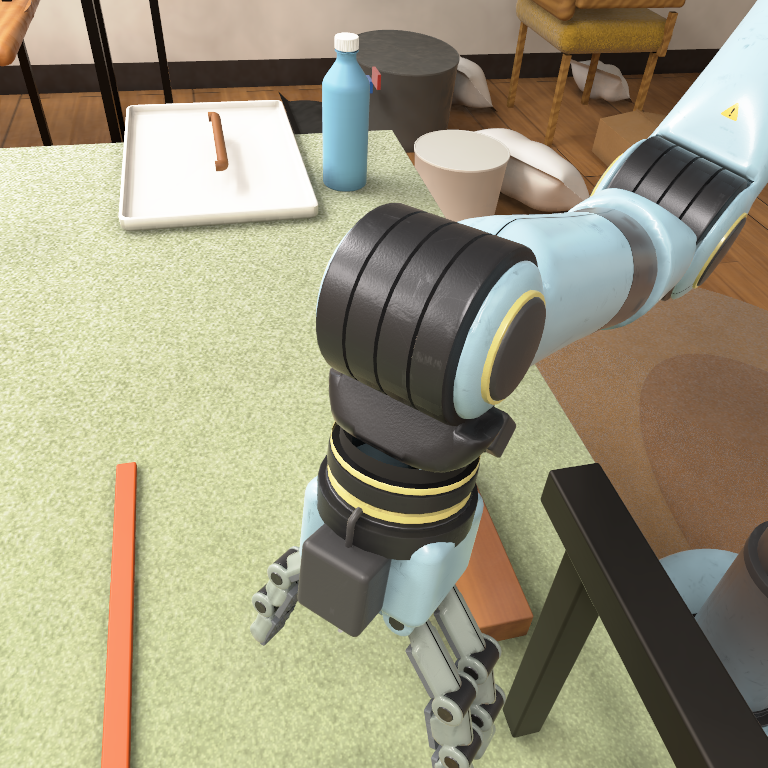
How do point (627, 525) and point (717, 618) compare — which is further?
point (717, 618)

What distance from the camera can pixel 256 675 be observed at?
51.5 centimetres

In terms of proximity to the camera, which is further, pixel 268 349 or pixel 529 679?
pixel 268 349

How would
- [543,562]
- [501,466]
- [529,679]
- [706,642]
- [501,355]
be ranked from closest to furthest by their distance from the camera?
1. [501,355]
2. [706,642]
3. [529,679]
4. [543,562]
5. [501,466]

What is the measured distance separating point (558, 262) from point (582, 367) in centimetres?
191.6

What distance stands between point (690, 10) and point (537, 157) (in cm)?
222.5

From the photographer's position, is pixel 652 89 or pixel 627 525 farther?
pixel 652 89

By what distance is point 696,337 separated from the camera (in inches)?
88.95

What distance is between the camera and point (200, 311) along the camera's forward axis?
0.841 m

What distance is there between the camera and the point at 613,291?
341mm

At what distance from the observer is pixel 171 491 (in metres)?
0.637

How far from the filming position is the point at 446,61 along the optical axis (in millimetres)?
3113

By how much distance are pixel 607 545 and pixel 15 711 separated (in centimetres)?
42.8

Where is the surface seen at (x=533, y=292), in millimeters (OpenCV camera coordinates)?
(50, -31, 231)

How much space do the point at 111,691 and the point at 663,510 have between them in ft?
4.989

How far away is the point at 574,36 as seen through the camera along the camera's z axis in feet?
9.804

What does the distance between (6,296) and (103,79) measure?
2277 millimetres

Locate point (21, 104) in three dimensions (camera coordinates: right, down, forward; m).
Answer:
(-1.788, -1.379, 3.401)

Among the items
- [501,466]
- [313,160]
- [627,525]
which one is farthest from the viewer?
[313,160]

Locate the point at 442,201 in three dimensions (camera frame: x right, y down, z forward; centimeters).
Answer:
(21.9, -68.4, 258.4)

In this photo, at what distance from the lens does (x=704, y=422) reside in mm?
1960

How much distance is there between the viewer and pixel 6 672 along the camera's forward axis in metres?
0.507

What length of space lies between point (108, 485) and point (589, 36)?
308.0 cm
